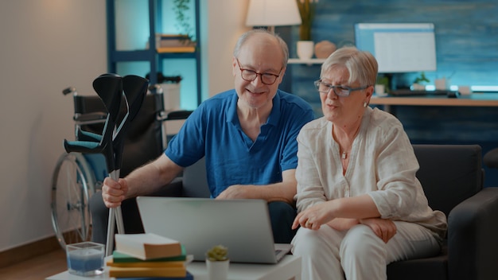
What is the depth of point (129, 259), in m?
1.694
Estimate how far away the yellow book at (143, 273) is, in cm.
167.8
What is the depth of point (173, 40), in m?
5.172
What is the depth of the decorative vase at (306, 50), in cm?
563.7
